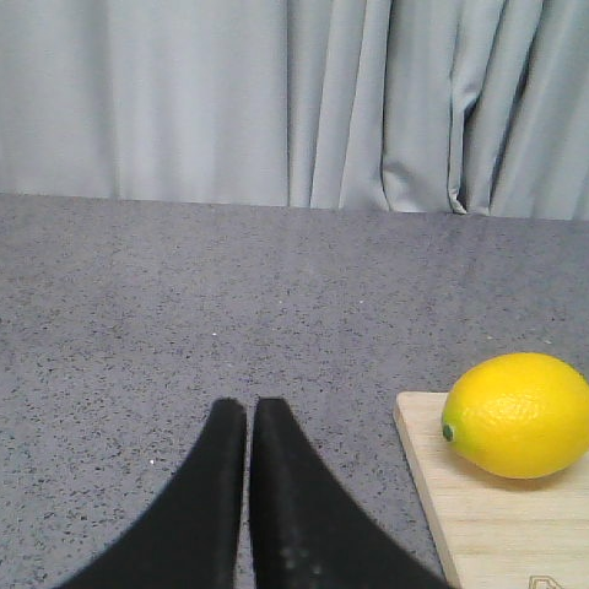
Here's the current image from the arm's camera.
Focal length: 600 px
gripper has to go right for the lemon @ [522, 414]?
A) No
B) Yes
B
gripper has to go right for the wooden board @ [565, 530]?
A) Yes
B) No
A
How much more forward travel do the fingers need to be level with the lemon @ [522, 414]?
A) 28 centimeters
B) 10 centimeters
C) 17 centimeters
C
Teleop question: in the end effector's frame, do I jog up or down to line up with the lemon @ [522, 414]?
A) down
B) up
A
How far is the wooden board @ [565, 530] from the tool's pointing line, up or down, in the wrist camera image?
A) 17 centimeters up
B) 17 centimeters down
B
